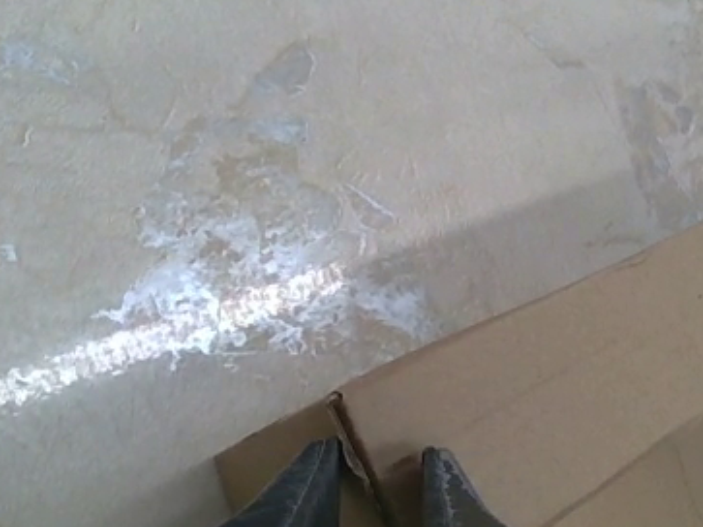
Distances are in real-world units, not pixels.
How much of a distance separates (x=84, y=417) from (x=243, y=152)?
9.6 cm

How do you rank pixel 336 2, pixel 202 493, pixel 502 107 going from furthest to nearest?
pixel 502 107, pixel 336 2, pixel 202 493

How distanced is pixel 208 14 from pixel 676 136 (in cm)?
21.7

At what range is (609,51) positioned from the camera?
0.340 meters

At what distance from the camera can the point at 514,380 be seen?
0.161 meters

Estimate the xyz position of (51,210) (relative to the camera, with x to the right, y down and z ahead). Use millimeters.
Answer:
(-83, -14, 221)

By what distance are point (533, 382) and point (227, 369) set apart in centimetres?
10.2

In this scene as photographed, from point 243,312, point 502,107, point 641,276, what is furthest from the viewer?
point 502,107

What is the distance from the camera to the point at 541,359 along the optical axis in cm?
16.5

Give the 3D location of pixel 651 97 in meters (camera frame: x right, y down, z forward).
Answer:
(0.139, -0.076, 0.346)

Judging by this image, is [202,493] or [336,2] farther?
[336,2]

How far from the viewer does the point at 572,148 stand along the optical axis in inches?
12.40

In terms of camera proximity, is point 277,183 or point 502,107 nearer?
point 277,183

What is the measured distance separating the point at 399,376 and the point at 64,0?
0.164 meters

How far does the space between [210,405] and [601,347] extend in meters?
0.115

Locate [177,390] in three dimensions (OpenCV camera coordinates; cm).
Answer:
(-5.0, 3.7, 22.1)

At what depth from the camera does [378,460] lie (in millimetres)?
142

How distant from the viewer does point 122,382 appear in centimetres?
21.6

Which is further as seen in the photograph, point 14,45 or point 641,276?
point 14,45

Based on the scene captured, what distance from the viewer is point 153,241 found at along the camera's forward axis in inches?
9.08

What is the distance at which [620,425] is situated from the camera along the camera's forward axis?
0.167m

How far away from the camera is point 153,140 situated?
239 millimetres

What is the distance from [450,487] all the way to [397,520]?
0.030 metres
